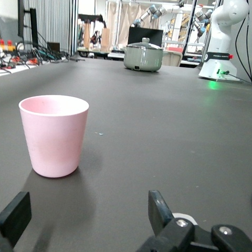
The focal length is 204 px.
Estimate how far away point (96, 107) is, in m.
0.506
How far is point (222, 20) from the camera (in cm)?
106.3
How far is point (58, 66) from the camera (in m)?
1.166
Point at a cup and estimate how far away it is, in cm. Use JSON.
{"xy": [54, 135], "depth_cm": 20.7}
